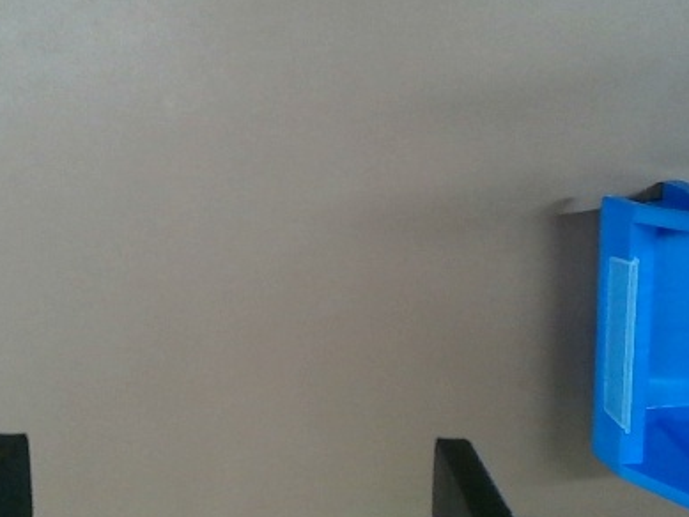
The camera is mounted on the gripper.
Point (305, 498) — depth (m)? about 0.691 meters
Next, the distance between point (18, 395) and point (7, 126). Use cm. about 25.8 centimeters
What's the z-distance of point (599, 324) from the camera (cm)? about 63.2 centimeters
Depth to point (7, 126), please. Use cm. about 56.6 centimeters
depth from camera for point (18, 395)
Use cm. about 63.7 centimeters
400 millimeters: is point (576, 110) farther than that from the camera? yes
